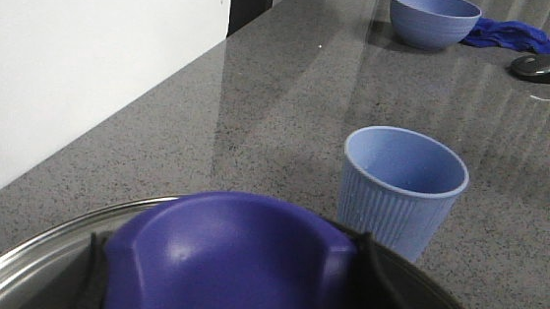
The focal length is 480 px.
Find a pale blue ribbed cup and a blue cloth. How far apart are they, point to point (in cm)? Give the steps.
Pale blue ribbed cup: at (422, 185), depth ≈ 36.9 cm
Blue cloth: at (518, 35), depth ≈ 87.0 cm
Offset in the image plane ≈ 41.9 cm
Depth offset = 87.0 - 36.9 = 50.1 cm
Straight-line distance = sqrt(offset in the image plane^2 + depth offset^2) = sqrt(41.9^2 + 50.1^2) = 65.3 cm
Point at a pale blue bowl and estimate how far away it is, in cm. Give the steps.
Location: (430, 19)
Opposite edges: (389, 10), (469, 30)
Span in pixels = sqrt((469 - 389)^2 + (30 - 10)^2) = 82 px
Physical span ≈ 12.8 cm
Distance from the camera = focal length * physical span / span in pixels = 480 * 12.8 / 82 = 74.9 cm
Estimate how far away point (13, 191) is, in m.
0.40
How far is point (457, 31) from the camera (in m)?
0.78
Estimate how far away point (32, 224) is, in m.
0.38
